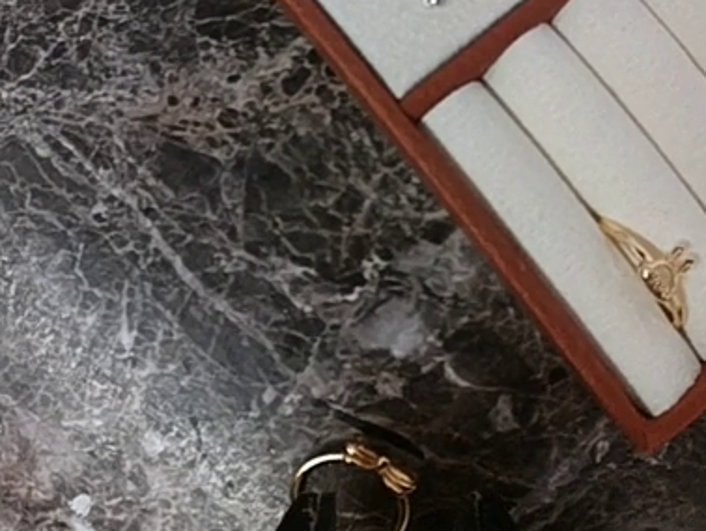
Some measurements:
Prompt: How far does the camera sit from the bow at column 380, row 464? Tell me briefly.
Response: 0.111 metres, roughly.

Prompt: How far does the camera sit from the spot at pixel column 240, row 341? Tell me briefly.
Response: 0.114 metres, roughly.

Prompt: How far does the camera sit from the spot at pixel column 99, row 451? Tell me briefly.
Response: 0.119 metres, roughly.

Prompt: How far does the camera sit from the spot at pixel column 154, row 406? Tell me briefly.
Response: 0.117 metres, roughly.

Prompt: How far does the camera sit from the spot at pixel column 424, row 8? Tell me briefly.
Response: 0.085 metres, roughly.

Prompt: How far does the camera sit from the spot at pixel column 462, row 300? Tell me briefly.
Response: 0.109 metres, roughly.

